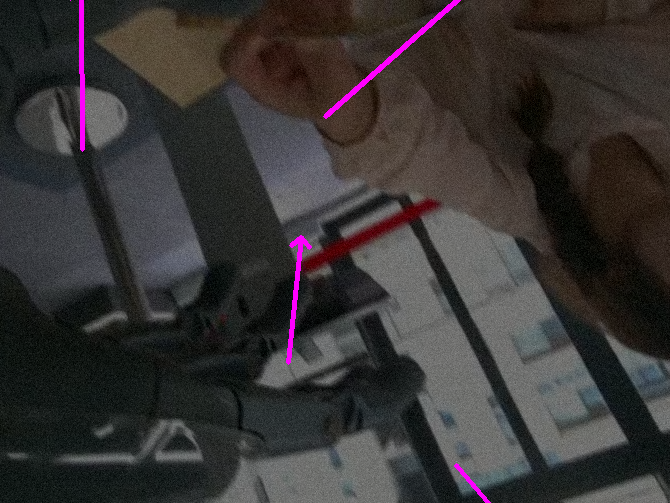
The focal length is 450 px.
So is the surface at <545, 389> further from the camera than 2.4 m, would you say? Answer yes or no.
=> yes
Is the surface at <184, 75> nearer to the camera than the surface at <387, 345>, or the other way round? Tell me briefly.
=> Looks like the surface at <184, 75>.
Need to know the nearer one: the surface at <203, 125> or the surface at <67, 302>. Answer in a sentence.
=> It's the surface at <203, 125>.
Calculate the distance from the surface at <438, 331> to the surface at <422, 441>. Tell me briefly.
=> Somewhere around 0.78 m.
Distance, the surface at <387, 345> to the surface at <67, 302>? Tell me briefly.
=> About 2.33 m.
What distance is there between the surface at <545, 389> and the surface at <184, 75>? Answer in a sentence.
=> The distance is about 3.25 m.
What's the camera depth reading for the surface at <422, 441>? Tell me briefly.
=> 3.28 m from the camera.
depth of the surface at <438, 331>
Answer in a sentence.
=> That's 3.39 m.
